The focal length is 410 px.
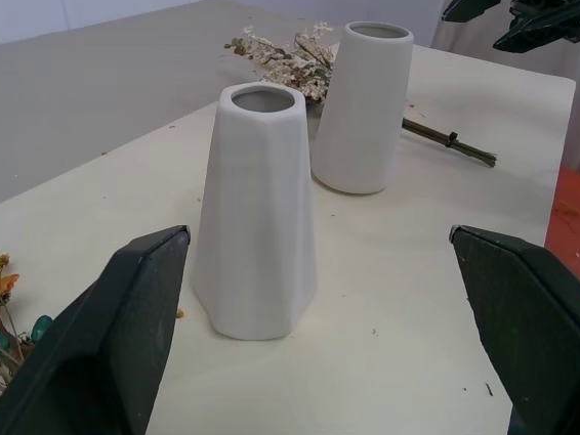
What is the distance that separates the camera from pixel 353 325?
0.265 metres

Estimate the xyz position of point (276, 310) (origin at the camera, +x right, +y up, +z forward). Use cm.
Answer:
(-0.8, -5.3, 23.3)

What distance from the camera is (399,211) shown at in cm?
36.0

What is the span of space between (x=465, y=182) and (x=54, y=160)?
40.7 centimetres

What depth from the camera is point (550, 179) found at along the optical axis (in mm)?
421

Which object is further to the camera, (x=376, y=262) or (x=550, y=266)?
(x=376, y=262)

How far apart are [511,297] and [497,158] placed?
0.419 meters

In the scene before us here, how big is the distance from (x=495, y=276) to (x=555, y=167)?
0.439 m

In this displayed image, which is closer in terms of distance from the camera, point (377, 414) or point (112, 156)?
point (377, 414)

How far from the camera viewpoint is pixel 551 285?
2.76 inches

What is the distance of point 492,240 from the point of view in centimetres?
8.8

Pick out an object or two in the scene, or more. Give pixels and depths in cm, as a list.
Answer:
- cone vase (259,214): 19.4 cm

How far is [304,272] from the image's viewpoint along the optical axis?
0.241 meters

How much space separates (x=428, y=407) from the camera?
0.748 feet

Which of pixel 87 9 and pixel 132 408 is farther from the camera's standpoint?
pixel 87 9

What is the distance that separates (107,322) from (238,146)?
0.128m

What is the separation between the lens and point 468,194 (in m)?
0.388

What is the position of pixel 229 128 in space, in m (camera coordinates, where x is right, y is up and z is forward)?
(-0.027, 0.040, 0.179)
